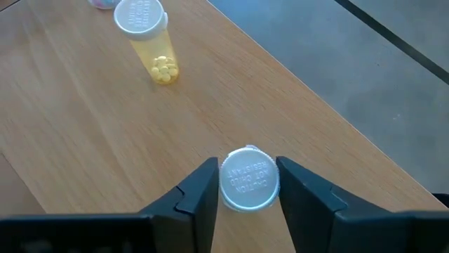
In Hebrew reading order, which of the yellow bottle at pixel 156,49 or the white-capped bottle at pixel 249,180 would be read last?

the yellow bottle

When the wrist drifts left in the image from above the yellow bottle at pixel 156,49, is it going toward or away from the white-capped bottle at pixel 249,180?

away from

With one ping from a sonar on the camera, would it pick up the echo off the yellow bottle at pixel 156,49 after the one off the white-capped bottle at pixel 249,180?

yes

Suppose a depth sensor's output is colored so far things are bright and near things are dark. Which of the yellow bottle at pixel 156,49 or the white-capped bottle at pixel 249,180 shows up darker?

the white-capped bottle

